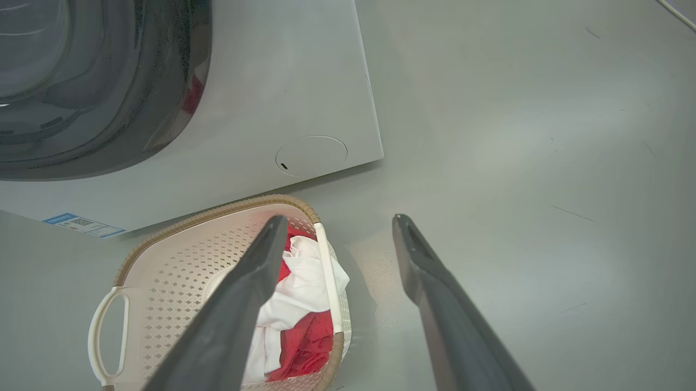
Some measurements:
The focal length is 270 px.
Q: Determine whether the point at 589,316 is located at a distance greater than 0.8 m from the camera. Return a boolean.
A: False
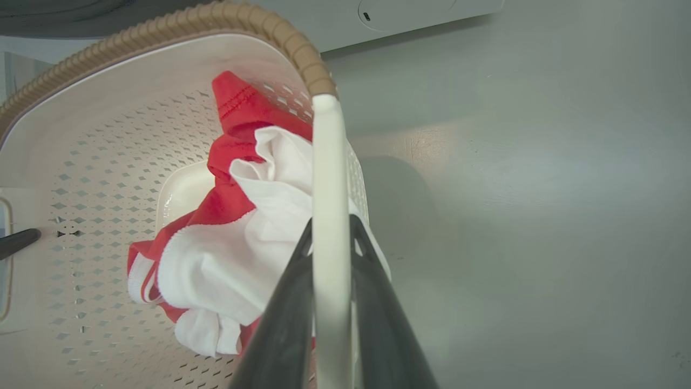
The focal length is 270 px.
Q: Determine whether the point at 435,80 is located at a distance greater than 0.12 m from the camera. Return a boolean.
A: True
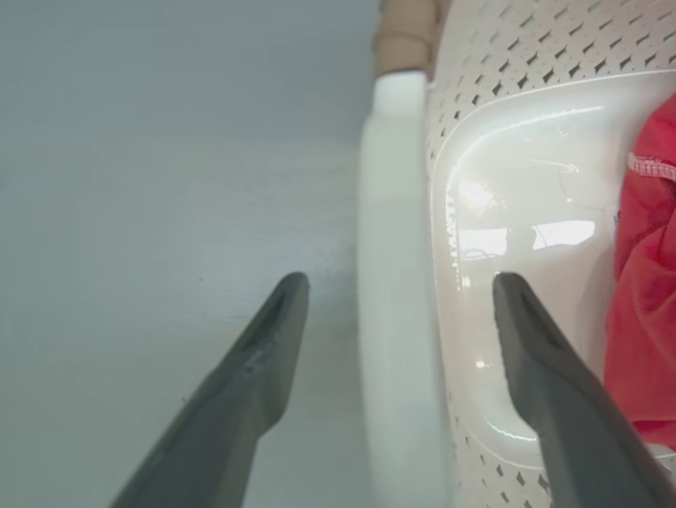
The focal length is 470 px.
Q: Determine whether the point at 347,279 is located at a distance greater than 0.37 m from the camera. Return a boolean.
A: False
